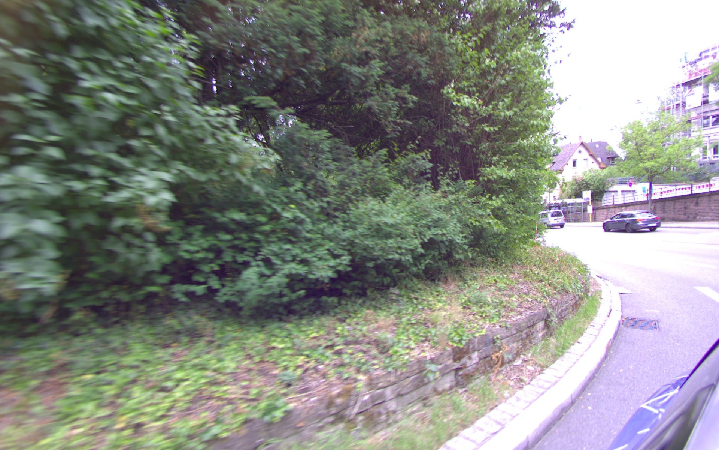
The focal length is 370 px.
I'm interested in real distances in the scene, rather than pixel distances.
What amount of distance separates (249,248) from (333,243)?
77 centimetres

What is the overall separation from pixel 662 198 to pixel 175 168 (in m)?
41.1

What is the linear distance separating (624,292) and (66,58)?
10518mm

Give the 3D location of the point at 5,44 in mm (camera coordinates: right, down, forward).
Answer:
(-1694, -822, 1802)

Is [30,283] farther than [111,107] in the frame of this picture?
Yes

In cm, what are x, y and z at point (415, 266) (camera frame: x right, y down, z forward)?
(80, 57, 487)

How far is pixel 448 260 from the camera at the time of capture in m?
5.16

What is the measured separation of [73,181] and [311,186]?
6.46ft

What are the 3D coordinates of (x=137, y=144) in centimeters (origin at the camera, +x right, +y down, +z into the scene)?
(-129, -43, 220)

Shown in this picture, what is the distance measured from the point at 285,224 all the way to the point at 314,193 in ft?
2.11

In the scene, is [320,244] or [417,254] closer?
[320,244]

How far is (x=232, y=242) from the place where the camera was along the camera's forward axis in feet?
9.83

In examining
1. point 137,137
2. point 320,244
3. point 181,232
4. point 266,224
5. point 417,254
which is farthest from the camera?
point 417,254

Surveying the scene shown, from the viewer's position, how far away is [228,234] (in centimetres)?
283

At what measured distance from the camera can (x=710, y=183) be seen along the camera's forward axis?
1325 inches

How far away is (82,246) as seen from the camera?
2212 mm

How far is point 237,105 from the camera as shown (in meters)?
2.60

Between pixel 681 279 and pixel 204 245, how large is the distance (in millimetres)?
12203

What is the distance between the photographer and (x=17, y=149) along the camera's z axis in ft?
5.94

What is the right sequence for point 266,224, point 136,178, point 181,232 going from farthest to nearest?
1. point 266,224
2. point 181,232
3. point 136,178

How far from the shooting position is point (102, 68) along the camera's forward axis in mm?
2097

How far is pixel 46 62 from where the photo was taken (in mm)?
2022

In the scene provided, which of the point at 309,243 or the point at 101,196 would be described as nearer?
the point at 101,196
